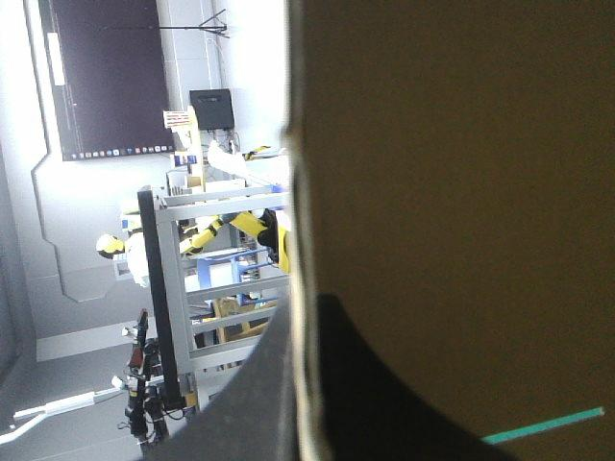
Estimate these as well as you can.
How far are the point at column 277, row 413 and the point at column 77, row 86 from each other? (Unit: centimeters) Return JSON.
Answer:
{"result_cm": 665.9}
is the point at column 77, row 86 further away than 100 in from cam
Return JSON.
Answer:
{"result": true}
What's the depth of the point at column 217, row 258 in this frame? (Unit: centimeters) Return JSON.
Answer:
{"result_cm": 645.7}
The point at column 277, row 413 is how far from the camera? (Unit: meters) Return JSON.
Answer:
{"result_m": 0.069}
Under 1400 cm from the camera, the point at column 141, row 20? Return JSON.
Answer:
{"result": true}
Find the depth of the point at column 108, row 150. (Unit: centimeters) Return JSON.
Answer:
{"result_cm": 614.1}
